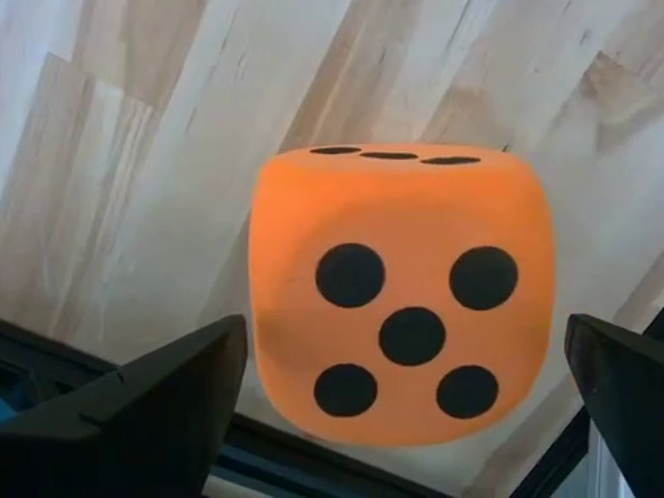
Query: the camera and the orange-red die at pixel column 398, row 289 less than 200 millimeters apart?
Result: yes
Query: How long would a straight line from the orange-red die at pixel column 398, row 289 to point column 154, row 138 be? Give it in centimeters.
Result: I get 12.0 centimeters.
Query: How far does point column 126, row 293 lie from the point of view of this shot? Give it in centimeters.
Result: Approximately 19.9 centimeters.
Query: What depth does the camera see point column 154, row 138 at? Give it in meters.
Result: About 0.177 meters from the camera.
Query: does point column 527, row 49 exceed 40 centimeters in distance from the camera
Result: no
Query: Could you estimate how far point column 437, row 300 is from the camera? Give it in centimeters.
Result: Somewhere near 10.8 centimeters.
